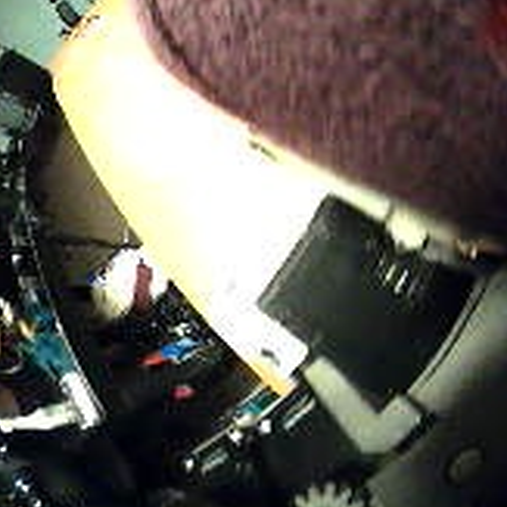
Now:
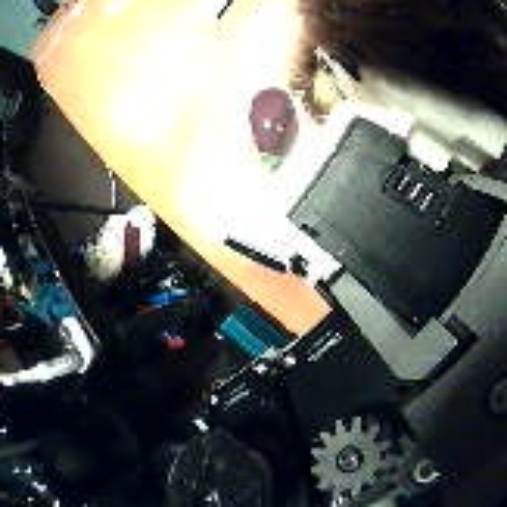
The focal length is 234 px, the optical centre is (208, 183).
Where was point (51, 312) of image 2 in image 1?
[50, 363]
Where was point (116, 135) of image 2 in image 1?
[131, 179]
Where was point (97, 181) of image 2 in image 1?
[110, 213]
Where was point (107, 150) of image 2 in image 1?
[120, 196]
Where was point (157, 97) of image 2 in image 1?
[180, 142]
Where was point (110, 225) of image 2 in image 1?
[122, 260]
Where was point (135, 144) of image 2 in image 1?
[152, 195]
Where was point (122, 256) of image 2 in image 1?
[132, 296]
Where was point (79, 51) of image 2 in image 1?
[97, 73]
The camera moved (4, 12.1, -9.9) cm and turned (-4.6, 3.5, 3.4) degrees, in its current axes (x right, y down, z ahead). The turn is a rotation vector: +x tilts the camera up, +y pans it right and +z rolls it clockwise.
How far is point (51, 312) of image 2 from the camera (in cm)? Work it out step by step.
In image 1: (50, 363)
Lens distortion: too large to triangulate
Estimated depth: about 65.2 cm
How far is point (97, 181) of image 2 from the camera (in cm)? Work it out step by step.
In image 1: (110, 213)
Lens distortion: too large to triangulate
Estimated depth: about 220.1 cm
